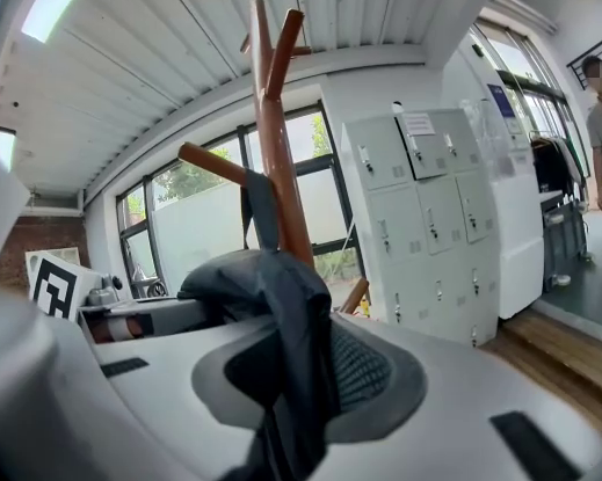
[request] In terms of distance to the camera, which is greater: the point at [212, 137] or the point at [447, 204]?
[reply] The point at [212, 137]
[request] I want to know how far the point at [246, 155] is from the camera.
[reply] 5.7 feet
[request] The point at [247, 75] — depth?
[reply] 4.2 feet
[request] Quick one: depth of the point at [173, 205]?
[reply] 6.6 feet
[request] Camera-to-point at [449, 210] range?
[reply] 2.7 feet
[request] How far away from the viewer does the point at [420, 192] sit?
[reply] 2.8 feet
[request] Judging from the image, how far is the point at [247, 75] from the point at [173, 205]?
[reply] 5.8 feet
